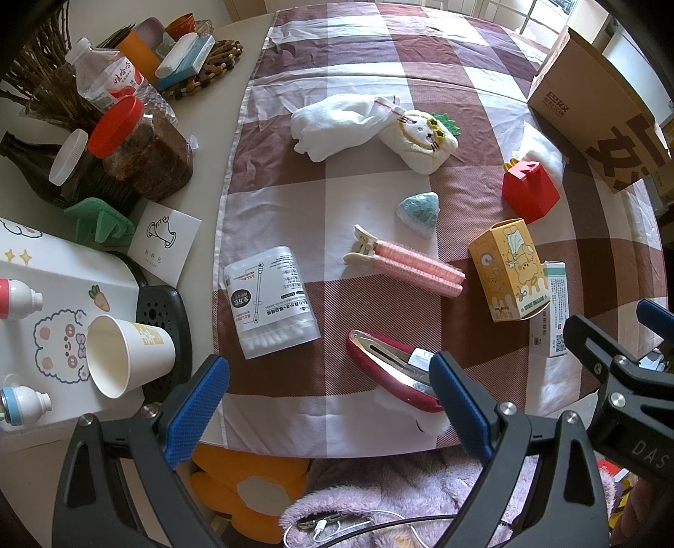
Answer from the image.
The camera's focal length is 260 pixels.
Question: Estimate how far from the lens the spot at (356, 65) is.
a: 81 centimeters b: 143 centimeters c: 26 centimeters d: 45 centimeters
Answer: c: 26 centimeters

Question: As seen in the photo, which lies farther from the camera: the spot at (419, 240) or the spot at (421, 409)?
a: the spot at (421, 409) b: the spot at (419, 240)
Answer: b: the spot at (419, 240)

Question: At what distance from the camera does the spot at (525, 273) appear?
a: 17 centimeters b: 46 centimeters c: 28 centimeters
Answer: a: 17 centimeters

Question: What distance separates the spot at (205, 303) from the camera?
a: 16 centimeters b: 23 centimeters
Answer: b: 23 centimeters

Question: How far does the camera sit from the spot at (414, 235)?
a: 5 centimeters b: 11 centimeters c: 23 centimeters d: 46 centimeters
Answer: c: 23 centimeters

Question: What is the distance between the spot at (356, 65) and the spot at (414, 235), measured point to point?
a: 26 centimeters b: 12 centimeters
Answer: a: 26 centimeters

